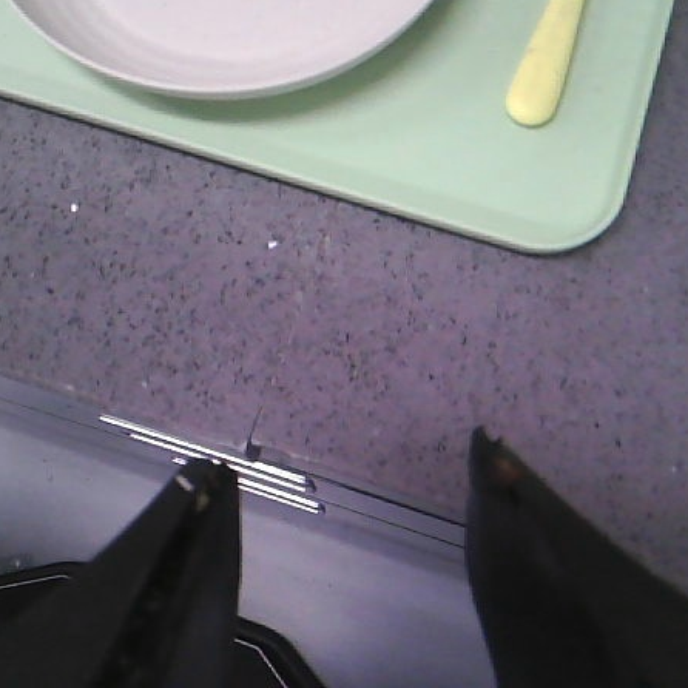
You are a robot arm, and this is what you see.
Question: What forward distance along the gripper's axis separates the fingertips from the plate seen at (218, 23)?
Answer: Approximately 277 millimeters

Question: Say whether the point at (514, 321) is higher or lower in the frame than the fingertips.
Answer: Higher

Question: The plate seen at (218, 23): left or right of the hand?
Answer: Left

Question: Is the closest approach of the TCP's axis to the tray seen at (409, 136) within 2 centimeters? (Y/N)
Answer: N

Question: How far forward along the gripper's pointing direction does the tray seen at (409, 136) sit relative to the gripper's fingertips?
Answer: Approximately 241 millimeters

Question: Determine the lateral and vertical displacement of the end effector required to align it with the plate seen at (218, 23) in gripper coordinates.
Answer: 59 millimeters left, then 67 millimeters up

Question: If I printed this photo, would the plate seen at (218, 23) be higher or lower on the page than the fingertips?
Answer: Higher

